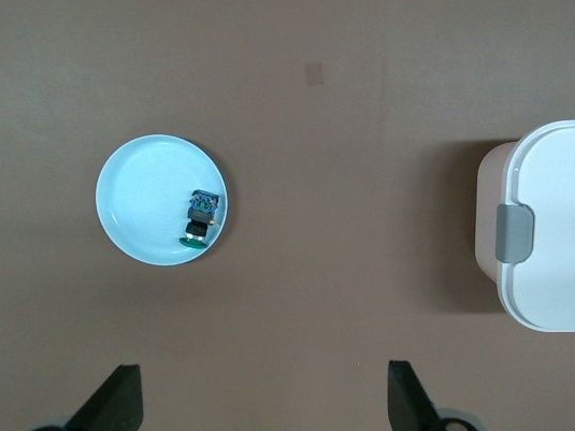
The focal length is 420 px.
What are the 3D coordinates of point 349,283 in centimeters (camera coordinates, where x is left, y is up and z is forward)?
(-9.2, -10.0, 61.5)

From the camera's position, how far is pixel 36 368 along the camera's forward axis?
2.124 ft

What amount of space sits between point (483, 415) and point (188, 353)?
0.468 m

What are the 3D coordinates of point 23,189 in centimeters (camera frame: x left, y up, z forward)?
(38.3, 3.7, 60.4)

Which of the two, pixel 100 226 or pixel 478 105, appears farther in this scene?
pixel 100 226

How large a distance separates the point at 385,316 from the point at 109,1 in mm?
591

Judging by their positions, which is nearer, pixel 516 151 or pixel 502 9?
pixel 516 151

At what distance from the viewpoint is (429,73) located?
0.566 m

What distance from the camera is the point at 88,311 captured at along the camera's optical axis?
0.631 m

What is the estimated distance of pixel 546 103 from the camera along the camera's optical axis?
56.9 centimetres

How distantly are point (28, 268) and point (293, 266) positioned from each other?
39.6cm

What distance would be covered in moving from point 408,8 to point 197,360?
0.592m

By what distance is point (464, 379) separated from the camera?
2.083ft

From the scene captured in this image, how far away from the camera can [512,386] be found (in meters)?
0.635

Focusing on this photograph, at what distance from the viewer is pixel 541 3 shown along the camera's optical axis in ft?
1.801

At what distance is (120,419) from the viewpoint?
13.3cm

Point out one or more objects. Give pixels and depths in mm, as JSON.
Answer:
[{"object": "box", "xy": [574, 228], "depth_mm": 442}]
